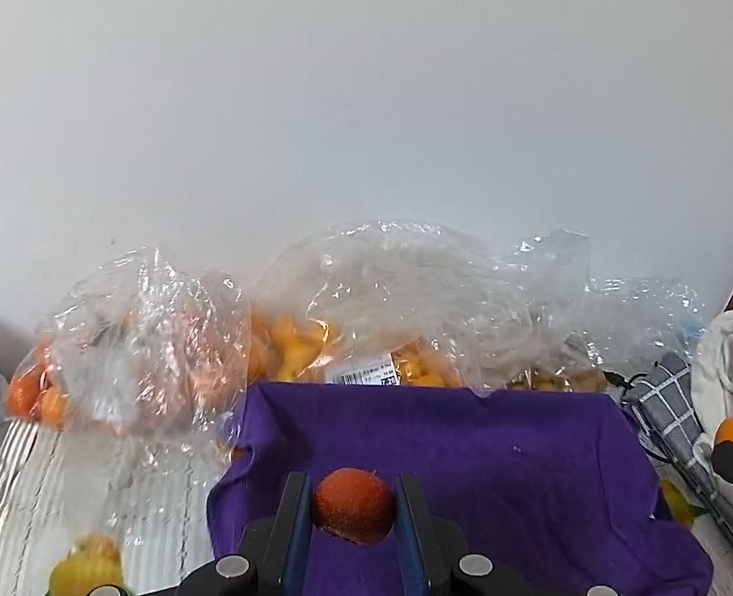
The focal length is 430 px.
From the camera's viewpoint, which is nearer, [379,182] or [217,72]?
[217,72]

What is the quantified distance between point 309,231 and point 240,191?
71 mm

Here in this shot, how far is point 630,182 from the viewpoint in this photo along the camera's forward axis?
1.304 feet

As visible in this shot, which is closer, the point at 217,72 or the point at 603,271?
the point at 217,72

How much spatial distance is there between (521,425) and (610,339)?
115 millimetres

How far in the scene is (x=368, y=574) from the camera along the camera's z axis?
0.219 m

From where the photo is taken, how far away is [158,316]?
28.6 cm

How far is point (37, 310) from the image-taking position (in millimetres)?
370

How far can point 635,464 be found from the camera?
29.3 centimetres

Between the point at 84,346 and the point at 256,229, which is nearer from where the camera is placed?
the point at 84,346

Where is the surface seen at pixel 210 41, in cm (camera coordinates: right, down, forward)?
(-12.0, -21.5, 28.3)

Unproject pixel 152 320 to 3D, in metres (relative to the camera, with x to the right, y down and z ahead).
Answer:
(-0.156, 0.012, 0.283)

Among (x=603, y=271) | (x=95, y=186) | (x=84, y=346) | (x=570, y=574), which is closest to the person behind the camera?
(x=570, y=574)

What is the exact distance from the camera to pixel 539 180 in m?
0.387

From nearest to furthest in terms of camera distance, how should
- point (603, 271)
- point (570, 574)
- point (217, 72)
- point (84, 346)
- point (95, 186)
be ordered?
point (570, 574) < point (84, 346) < point (217, 72) < point (95, 186) < point (603, 271)

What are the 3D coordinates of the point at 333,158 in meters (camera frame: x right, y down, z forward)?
(-0.027, -0.121, 0.352)

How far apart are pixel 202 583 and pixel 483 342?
0.326m

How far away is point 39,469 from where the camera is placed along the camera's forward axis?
0.235 m

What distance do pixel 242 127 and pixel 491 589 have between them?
35.3 centimetres

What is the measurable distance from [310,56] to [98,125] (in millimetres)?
189

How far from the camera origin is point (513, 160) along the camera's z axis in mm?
374

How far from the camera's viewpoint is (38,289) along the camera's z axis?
35.9 cm

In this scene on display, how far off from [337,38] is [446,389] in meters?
0.301
